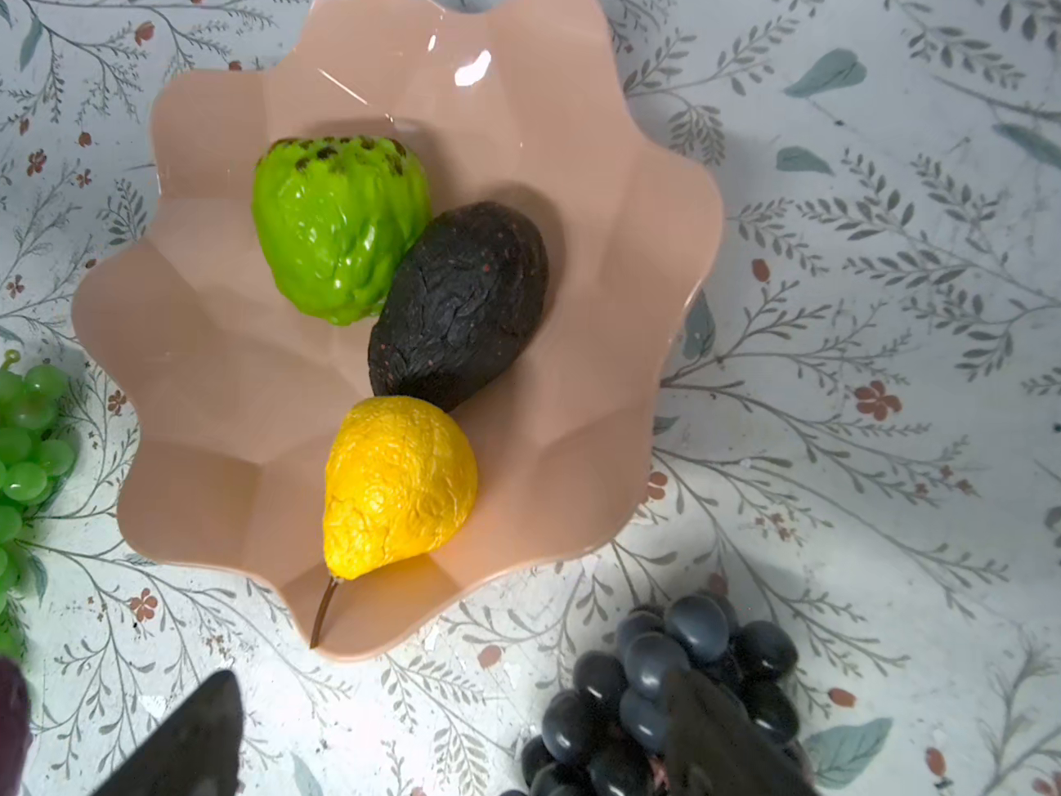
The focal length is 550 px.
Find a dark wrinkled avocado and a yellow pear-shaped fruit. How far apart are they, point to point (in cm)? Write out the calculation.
Dark wrinkled avocado: pixel (460, 306), depth ≈ 20.0 cm
Yellow pear-shaped fruit: pixel (395, 487), depth ≈ 18.1 cm
Gap across the image ≈ 6.2 cm
Depth gap = 20.0 - 18.1 = 1.9 cm
Straight-line distance = sqrt(gap across the image^2 + depth gap^2) = sqrt(6.2^2 + 1.9^2) = 6.5 cm
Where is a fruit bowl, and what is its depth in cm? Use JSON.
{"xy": [208, 387], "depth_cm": 24.8}
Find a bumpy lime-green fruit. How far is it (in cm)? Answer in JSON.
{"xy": [341, 230], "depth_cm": 20.6}
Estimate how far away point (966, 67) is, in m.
0.224
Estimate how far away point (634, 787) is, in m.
0.161
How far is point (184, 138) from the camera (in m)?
0.238
